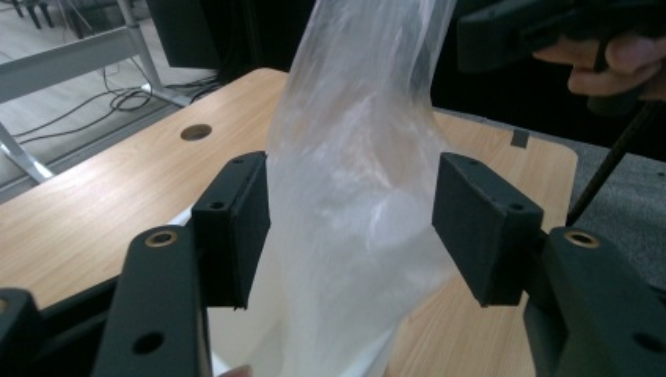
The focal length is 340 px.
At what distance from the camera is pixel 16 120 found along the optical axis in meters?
1.84

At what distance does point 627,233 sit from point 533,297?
1.50m

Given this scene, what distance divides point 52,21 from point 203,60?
202.1 centimetres

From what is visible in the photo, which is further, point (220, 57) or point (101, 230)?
point (220, 57)

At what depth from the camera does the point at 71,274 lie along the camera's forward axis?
1.139 ft

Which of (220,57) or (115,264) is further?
(220,57)

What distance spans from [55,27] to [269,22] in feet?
7.97

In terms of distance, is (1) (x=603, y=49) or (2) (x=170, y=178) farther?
(2) (x=170, y=178)

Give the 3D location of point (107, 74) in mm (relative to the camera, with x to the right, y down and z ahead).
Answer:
(-1451, -736, 2178)

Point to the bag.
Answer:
(357, 189)

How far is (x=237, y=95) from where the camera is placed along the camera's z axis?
63.6 cm

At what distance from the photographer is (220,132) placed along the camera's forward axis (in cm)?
54.0

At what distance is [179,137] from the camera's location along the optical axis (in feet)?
1.76

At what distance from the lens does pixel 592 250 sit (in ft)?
0.22

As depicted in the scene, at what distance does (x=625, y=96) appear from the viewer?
7.85 inches

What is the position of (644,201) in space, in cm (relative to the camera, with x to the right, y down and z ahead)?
(119.4, 5.0, 129.4)

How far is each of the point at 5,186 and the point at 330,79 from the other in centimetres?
189.1

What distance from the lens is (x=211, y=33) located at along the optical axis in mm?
1719
